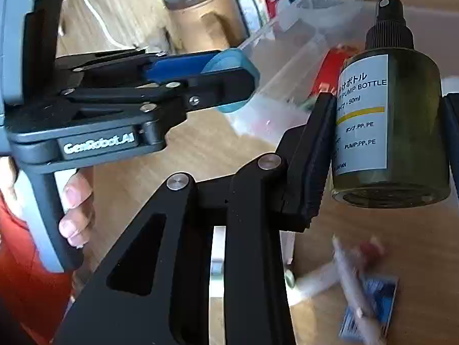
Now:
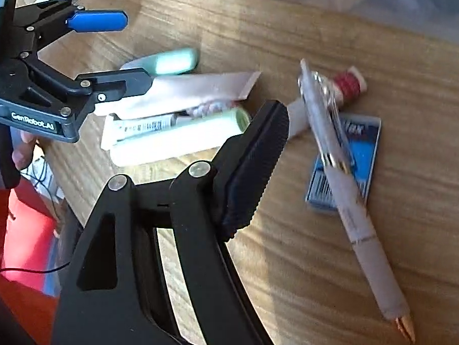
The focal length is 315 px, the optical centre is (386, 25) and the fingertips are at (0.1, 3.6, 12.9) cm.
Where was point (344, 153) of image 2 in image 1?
[368, 303]
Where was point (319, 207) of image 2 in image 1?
[350, 341]
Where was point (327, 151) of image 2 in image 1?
[354, 302]
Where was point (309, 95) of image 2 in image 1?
[338, 256]
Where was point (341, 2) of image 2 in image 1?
[363, 174]
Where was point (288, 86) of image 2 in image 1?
[319, 244]
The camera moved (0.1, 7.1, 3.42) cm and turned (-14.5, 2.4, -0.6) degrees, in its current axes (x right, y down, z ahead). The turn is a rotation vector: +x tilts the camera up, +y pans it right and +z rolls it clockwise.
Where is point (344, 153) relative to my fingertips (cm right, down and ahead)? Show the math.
In image 1: (368, 303)
Lens distortion: too large to triangulate
Estimated depth ~ 13.3 cm
Right of the camera ~ -1.9 cm
Down from the camera ~ 5.8 cm
Offset = (right, down, depth) - fingertips = (-1.9, 5.8, 13.3) - (0.1, 3.6, 12.9) = (-2.0, 2.2, 0.4) cm
Between the fingers? no
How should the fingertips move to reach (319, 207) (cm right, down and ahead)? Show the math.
In image 1: (350, 341)
Lens distortion: too large to triangulate
Estimated depth ~ 12.6 cm
Right of the camera ~ -3.1 cm
Down from the camera ~ 8.4 cm
Offset = (right, down, depth) - fingertips = (-3.1, 8.4, 12.6) - (0.1, 3.6, 12.9) = (-3.2, 4.8, -0.3) cm
Between the fingers? no
